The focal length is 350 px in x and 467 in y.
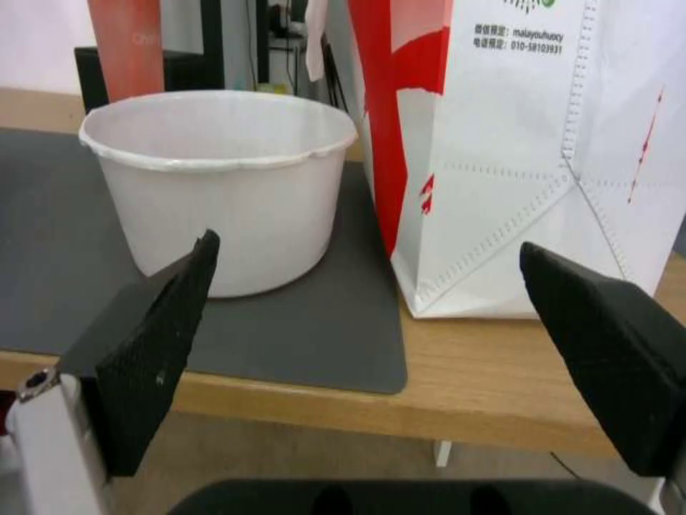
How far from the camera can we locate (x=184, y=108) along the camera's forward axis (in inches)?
15.68

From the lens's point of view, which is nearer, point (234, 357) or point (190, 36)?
point (234, 357)

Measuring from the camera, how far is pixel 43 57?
2.656 feet

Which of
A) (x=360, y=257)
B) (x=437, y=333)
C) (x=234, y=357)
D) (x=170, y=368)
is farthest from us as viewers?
(x=360, y=257)

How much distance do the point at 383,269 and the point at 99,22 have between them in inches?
15.52

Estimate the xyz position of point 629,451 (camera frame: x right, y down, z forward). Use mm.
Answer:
(66, 34, 79)

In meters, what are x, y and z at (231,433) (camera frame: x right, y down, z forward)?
(-0.357, 0.418, 1.099)

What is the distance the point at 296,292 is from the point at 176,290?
0.22 m

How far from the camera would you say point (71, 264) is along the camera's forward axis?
1.024 feet

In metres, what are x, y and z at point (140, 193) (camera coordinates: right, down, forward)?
(-0.152, -0.036, 0.258)

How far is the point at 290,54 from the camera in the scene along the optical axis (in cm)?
181.2

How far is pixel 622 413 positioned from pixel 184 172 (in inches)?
9.75

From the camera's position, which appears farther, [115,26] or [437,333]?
[115,26]

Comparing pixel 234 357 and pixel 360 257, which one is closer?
pixel 234 357

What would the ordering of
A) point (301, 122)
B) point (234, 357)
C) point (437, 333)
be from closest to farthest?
point (234, 357) → point (437, 333) → point (301, 122)

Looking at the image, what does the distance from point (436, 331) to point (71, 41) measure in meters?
0.96

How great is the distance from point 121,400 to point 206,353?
17.9 centimetres

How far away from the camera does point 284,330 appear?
0.28m

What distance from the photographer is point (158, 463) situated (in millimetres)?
1002

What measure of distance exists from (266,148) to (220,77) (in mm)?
638

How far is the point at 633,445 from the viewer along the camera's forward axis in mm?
78

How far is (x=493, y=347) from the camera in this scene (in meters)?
0.28

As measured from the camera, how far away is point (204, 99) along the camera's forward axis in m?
0.41
